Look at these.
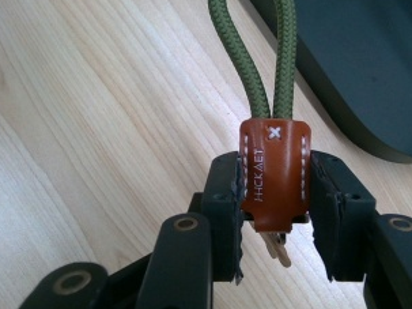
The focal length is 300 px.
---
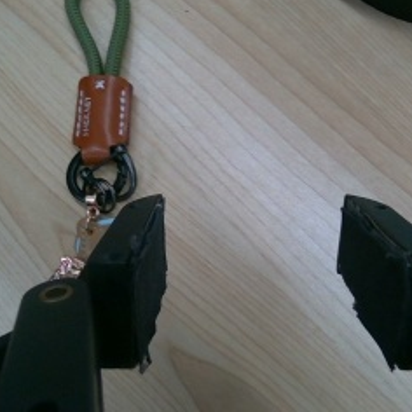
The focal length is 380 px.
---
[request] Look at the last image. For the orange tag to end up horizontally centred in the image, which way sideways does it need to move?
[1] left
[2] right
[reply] [2] right
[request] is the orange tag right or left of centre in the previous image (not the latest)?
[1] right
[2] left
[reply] [1] right
